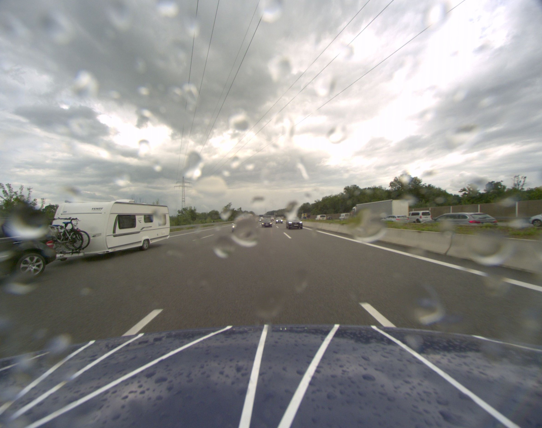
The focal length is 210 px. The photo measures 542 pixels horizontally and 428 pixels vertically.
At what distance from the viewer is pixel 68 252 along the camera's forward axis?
7822mm

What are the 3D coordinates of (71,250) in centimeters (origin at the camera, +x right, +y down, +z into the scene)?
(-739, 136, 751)

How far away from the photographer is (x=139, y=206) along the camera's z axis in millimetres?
10478

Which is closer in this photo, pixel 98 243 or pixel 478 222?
pixel 98 243

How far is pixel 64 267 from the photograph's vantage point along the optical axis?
25.3 ft

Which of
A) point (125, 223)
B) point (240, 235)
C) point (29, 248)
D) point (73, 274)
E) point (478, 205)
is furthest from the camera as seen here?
point (478, 205)

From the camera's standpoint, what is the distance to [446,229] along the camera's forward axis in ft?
39.0

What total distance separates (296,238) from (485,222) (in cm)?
1161

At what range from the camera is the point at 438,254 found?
7965 millimetres

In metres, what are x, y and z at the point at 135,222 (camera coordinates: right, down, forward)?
(-6.71, 0.42, 10.17)

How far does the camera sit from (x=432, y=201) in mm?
56218

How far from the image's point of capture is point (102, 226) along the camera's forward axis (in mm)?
8367

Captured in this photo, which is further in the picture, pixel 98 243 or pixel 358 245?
pixel 358 245

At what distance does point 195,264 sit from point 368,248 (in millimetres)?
8202

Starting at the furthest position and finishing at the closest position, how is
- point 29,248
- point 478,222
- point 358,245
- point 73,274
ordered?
point 478,222 > point 358,245 > point 73,274 > point 29,248

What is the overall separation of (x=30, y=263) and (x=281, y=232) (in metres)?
18.7

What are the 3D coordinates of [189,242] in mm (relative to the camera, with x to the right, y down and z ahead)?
(-6002, 2119, 15142)

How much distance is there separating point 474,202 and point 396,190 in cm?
2447

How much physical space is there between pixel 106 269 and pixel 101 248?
1.51m

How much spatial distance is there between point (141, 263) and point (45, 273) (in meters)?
2.57

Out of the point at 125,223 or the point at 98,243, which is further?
the point at 125,223

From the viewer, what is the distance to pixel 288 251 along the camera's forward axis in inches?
396

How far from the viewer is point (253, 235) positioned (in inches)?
765
